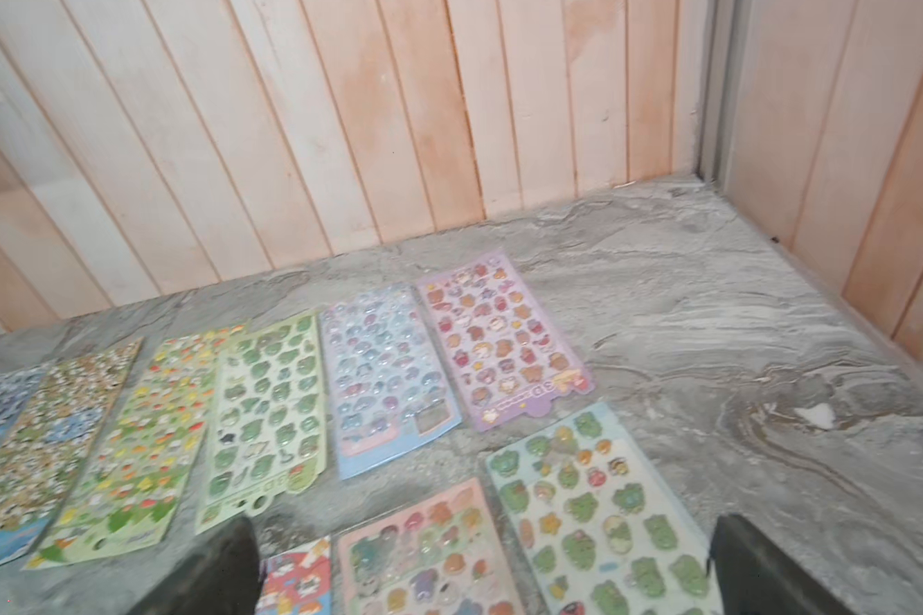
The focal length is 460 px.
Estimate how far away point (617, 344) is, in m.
0.38
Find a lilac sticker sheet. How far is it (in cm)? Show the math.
Location: (514, 363)
Endpoints: (449, 361), (549, 320)
Size in the image = √((549 - 449)² + (361 - 320)²) = 108 px
Actual size ≈ 9.5 cm
Depth = focal length × actual size / size in the image = 460 × 9.5 / 108 = 40.5 cm
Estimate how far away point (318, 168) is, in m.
0.52
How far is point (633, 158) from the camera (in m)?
0.55
